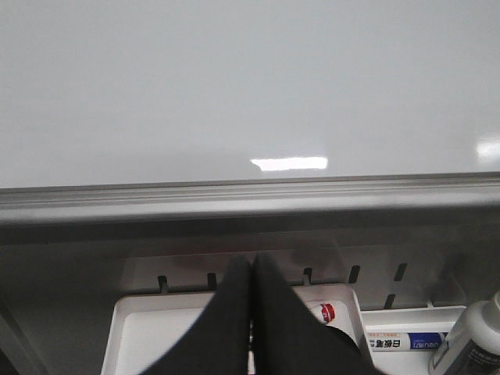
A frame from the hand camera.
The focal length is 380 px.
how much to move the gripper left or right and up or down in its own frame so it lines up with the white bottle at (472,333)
Right by 158 mm, then down by 129 mm
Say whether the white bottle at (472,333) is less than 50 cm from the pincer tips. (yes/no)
Yes
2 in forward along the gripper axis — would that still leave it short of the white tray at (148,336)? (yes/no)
Yes
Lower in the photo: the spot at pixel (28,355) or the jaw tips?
The spot at pixel (28,355)
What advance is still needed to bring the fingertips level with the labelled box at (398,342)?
Roughly 170 mm
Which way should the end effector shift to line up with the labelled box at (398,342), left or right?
Right
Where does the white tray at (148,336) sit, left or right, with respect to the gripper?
Left
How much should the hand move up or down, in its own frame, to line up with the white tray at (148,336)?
Down by 156 mm
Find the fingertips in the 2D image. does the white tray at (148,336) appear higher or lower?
Lower
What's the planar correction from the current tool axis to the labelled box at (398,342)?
Right by 131 mm, then down by 185 mm
